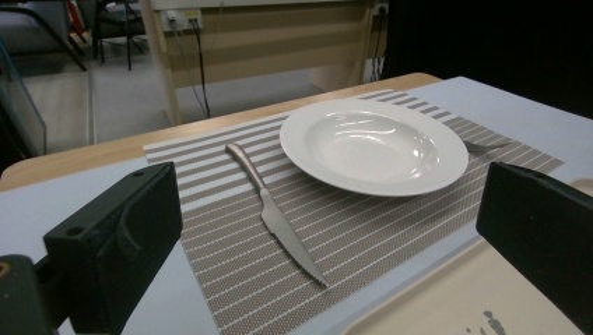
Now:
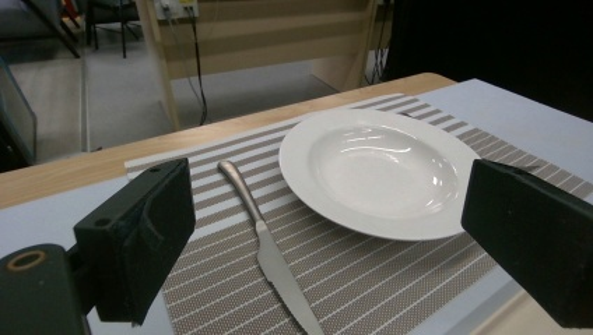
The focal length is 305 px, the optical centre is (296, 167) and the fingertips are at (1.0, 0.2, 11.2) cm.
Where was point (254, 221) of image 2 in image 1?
[258, 190]
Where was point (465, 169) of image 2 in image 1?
[443, 144]
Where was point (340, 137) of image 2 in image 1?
[334, 122]
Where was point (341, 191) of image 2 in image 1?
[337, 165]
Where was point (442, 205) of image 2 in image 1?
[422, 172]
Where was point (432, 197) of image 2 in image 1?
[415, 166]
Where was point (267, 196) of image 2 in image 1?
[271, 170]
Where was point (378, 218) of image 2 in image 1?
[367, 181]
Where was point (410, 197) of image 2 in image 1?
[395, 166]
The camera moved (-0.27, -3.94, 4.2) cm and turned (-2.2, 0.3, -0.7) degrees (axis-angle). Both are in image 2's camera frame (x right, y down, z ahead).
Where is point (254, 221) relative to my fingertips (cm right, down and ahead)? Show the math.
In image 1: (258, 190)
Lens distortion: small
Corrected for the turn = (258, 190) rotated by (2.2, -0.3, 0.7) degrees = (256, 178)
Shift in y = 178 - 221 = -43 px
Pixels from centre = 178 - 167 = 11 px
Depth = (focal length * move down - pixels from centre * move ahead) / shift = (305 * (-3.94) - 11 * 4.2) / (-43) = (-1201.7 - 46.2) / (-43) = -1247.9 / (-43) = 29.0 cm
Right of the camera = (x - centre x) * depth / focal length = (254 - 296) * 29.0 / 305 = -4.0 cm
Down from the camera = (y - centre y) * depth / focal length = (221 - 167) * 29.0 / 305 = 5.1 cm
Offset = (right, down, depth) - fingertips = (-4.0, 5.1, 29.0) - (1.0, 0.2, 11.2) = (-5.0, 4.9, 17.8) cm
Between the fingers? no
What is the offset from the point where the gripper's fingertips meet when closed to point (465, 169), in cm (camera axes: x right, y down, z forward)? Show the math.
In image 1: (443, 144)
Lens distortion: small
Corrected for the turn = (443, 144) rotated by (2.2, -0.3, 0.7) degrees = (442, 134)
Shift in y = 134 - 169 = -35 px
Pixels from centre = 134 - 167 = -33 px
Depth = (focal length * move down - pixels from centre * move ahead) / shift = (305 * (-3.94) - (-33) * 4.2) / (-35) = (-1201.7 - (-138.6)) / (-35) = -1063.1 / (-35) = 30.4 cm
Right of the camera = (x - centre x) * depth / focal length = (465 - 296) * 30.4 / 305 = 16.8 cm
Down from the camera = (y - centre y) * depth / focal length = (169 - 167) * 30.4 / 305 = 0.2 cm
Offset = (right, down, depth) - fingertips = (16.8, 0.2, 30.4) - (1.0, 0.2, 11.2) = (15.8, 0.0, 19.2) cm
Between the fingers? no
